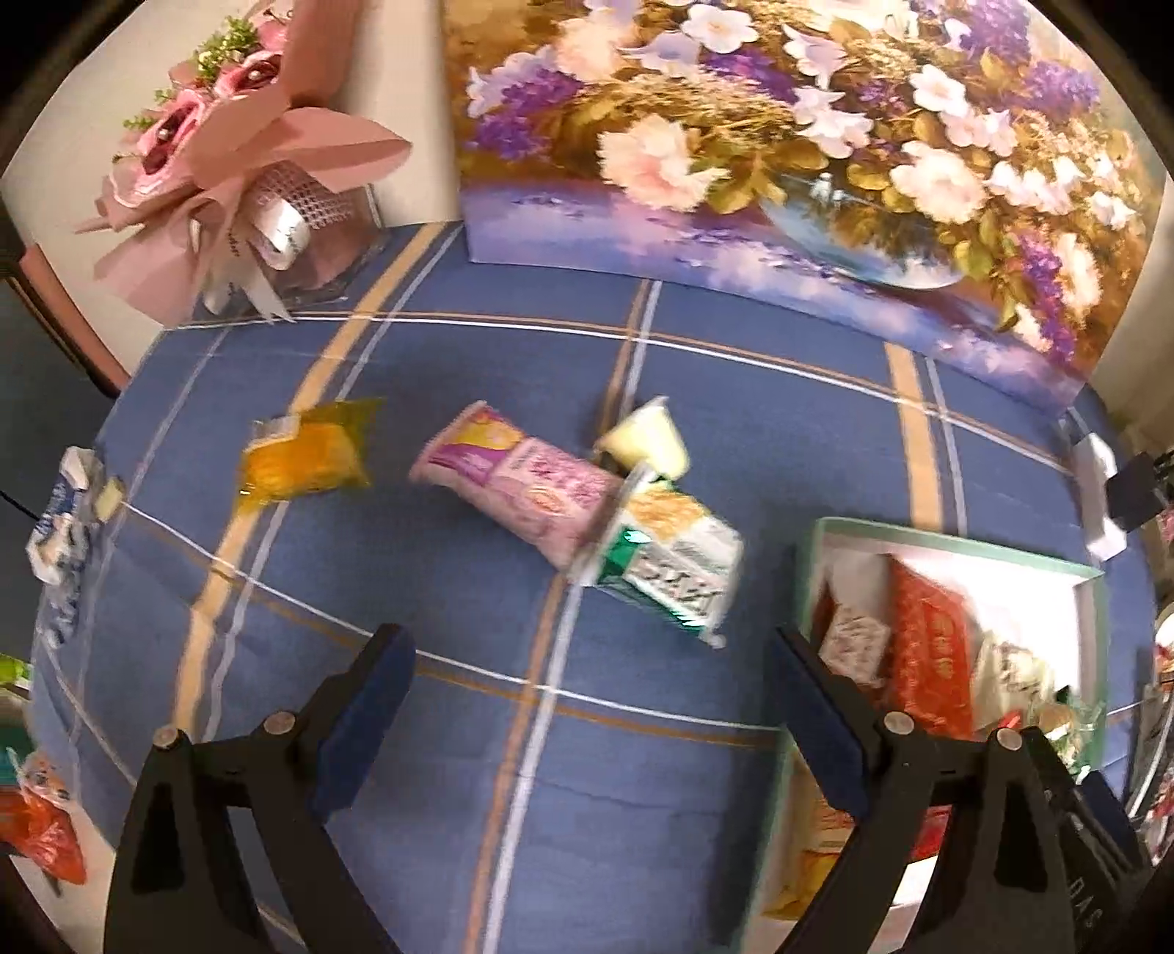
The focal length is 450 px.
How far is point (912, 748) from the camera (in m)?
0.057
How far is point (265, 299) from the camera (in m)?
0.277
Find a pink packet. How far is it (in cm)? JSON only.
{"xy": [548, 494], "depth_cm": 20.6}
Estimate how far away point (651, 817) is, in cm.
17.1
